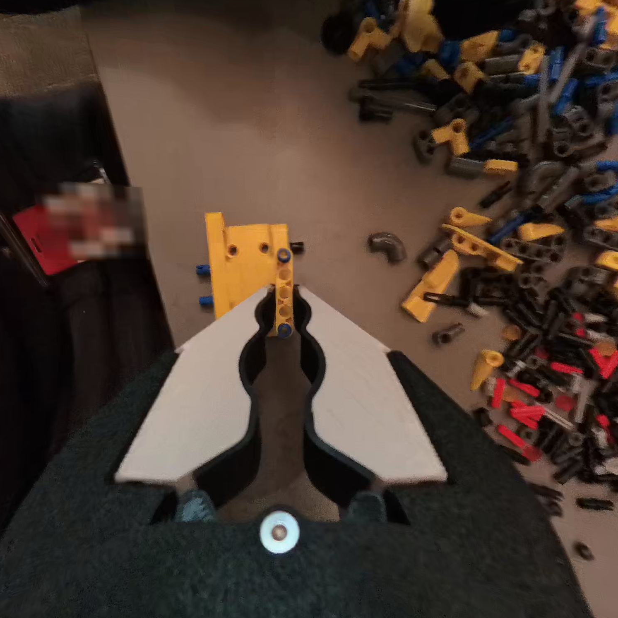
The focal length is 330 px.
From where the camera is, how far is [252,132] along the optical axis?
171 mm

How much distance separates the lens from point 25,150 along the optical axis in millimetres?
282

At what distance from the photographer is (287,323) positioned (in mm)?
147

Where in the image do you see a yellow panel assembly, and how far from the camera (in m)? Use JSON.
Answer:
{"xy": [241, 264], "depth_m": 0.167}

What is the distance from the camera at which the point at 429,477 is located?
6.5cm

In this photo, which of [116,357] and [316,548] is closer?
[316,548]

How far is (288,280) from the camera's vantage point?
153 mm

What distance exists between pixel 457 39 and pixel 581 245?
116 millimetres

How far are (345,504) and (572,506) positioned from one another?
188 mm

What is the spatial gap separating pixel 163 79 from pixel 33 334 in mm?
222

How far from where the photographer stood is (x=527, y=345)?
17.7cm

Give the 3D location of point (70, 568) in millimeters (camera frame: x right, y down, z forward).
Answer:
(-37, 40, 47)

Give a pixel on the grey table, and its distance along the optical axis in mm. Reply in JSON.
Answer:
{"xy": [227, 130], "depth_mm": 170}

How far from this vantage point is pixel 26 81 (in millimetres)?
869

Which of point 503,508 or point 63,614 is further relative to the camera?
point 503,508

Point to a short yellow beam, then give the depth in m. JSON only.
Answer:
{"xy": [283, 299], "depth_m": 0.150}

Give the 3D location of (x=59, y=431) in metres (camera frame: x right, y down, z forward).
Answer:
(-0.219, 0.108, 0.273)

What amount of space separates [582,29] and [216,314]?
21.6 centimetres

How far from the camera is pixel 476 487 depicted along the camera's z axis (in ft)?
0.208
